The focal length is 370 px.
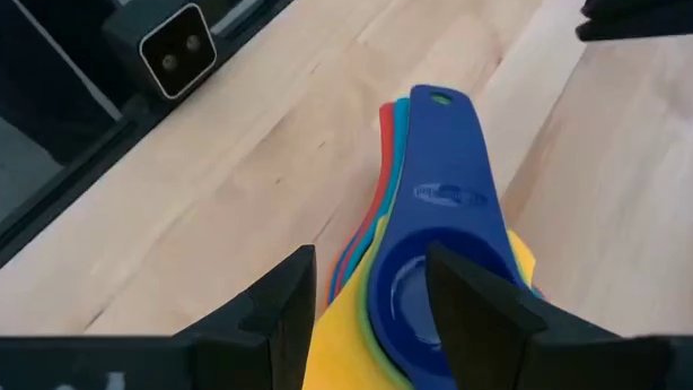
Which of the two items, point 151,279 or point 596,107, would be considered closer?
point 151,279

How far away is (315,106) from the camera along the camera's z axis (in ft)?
0.771

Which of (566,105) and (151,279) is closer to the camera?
(151,279)

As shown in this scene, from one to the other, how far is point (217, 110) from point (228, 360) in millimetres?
209

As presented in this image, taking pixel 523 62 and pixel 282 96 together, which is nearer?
pixel 282 96

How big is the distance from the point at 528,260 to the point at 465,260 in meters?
0.065

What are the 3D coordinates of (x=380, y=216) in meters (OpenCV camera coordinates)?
(0.013, 0.008, 0.141)

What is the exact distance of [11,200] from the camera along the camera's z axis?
190 mm

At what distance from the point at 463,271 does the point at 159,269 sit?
6.39 inches

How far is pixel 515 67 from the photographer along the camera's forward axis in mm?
265

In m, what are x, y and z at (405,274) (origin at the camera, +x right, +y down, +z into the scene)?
(0.021, 0.028, 0.132)

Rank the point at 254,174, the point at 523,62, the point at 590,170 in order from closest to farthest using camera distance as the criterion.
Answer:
1. the point at 254,174
2. the point at 590,170
3. the point at 523,62

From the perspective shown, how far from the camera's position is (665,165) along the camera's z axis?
0.807 ft

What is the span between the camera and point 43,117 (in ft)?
0.682

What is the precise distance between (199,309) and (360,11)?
228 millimetres

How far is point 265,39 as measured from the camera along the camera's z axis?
9.92 inches

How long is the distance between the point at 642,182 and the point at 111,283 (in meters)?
0.322

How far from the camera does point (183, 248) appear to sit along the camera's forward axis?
0.635ft

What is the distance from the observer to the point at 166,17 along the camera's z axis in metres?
0.180

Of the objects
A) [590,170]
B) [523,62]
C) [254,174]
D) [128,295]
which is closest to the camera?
[128,295]

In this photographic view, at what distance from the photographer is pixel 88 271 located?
0.184m

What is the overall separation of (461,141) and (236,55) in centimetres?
16.7

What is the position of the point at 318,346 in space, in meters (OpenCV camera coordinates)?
(-0.009, 0.051, 0.122)
